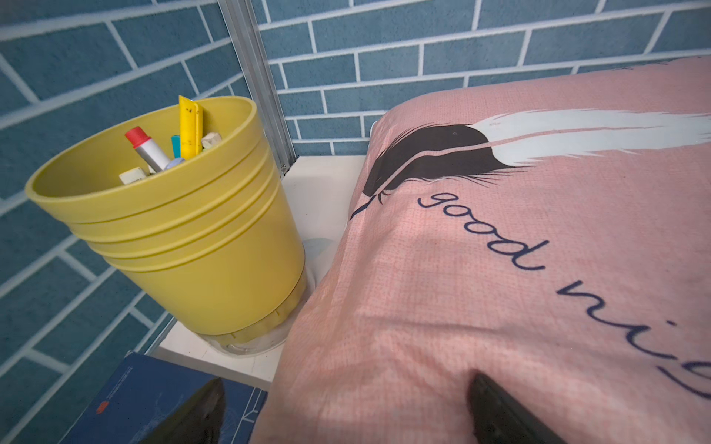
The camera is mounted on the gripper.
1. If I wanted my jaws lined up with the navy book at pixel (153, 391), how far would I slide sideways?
left: 17.1 centimetres
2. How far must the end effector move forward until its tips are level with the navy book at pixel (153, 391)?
approximately 6.9 centimetres
